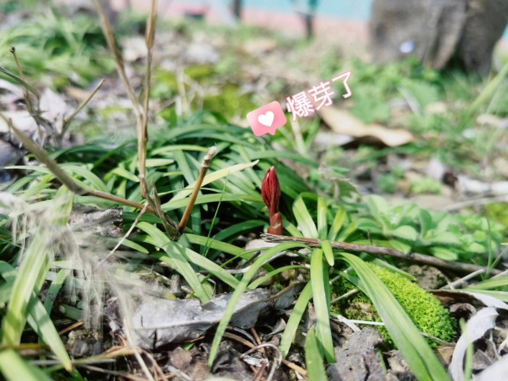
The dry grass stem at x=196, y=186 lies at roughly 0.31 m from the camera.
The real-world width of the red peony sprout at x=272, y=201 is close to 0.01 m.
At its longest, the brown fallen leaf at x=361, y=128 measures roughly 0.13 m.
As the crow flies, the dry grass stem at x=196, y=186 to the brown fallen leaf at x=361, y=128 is 0.37 m.
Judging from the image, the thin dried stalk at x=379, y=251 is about 0.18 m long.
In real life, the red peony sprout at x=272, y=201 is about 0.05 m long.
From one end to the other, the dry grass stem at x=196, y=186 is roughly 0.06 m.
